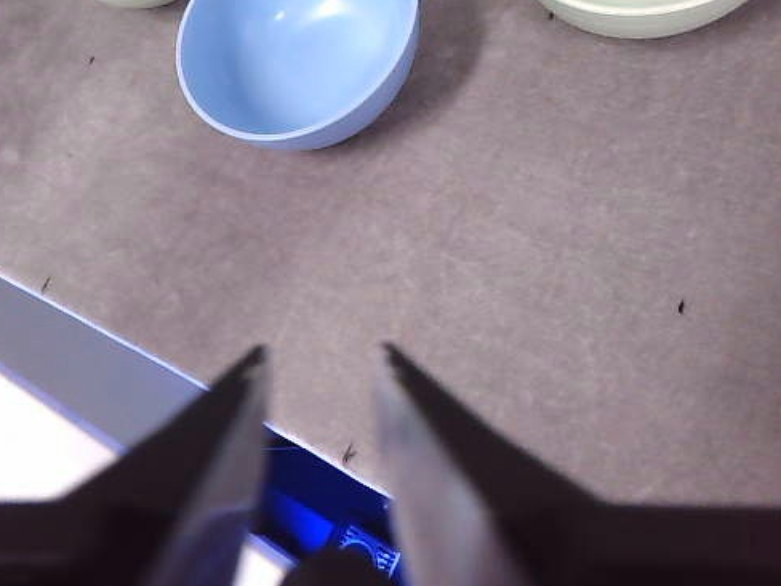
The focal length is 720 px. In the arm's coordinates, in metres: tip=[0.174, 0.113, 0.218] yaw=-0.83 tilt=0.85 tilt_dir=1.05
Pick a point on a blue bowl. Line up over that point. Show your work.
Blue bowl: at (300, 26)
Going straight down, the gripper lands at: (477, 475)
Error right in the picture ≈ -0.082 m
Error up in the picture ≈ 0.254 m
Picture right, in the arm's axes = (cos(yaw), sin(yaw)) = (cos(-0.83), sin(-0.83)) = (0.675, -0.738)
Picture up, in the arm's axes = (-sin(yaw), cos(yaw)) = (0.738, 0.675)
Move = error right × picture right + error up × picture up = -0.082 × (0.675, -0.738) + 0.254 × (0.738, 0.675) = (0.132, 0.232) m
New position = tip + move = (0.174, 0.113) + (0.132, 0.232) = (0.306, 0.345) m
Distance to move = √(0.132² + 0.232²) = 0.267 m
Lined up before moving (within 0.02 m)? 0.267 ≥ 0.02, so no
